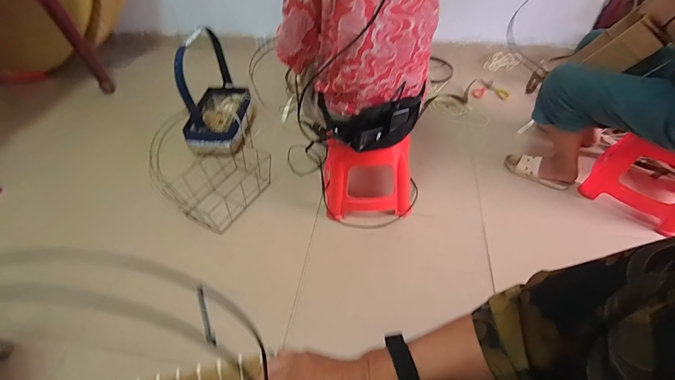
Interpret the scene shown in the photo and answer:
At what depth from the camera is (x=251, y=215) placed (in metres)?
1.272

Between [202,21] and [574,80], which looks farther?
[202,21]

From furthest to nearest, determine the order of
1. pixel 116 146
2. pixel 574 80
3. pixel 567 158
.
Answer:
pixel 116 146
pixel 567 158
pixel 574 80

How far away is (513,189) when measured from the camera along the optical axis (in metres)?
1.302

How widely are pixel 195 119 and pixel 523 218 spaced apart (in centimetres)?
134.8

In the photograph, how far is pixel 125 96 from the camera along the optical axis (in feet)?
6.801

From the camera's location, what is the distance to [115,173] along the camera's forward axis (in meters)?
2.085

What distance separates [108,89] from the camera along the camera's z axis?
1.888 metres

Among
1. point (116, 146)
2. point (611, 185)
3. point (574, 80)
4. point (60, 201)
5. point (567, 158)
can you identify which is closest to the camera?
point (574, 80)

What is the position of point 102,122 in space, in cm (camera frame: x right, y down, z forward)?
(-146.2, -42.2, 202.0)

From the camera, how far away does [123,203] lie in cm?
209.7

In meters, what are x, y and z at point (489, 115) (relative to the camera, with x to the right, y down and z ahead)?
(0.757, -0.371, 1.616)

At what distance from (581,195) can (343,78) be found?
3.569 feet

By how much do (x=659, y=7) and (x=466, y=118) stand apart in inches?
30.13

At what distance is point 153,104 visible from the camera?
2166 mm

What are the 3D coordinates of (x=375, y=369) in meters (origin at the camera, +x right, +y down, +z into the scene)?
(0.041, 0.195, 0.353)

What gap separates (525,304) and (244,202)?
1113 millimetres

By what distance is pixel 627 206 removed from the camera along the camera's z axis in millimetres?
1194

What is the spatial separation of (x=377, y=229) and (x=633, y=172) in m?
1.163

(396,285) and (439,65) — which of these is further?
(439,65)

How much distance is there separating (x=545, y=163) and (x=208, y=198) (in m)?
1.378

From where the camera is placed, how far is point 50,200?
1.842 meters

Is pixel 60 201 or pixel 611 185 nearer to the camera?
pixel 611 185
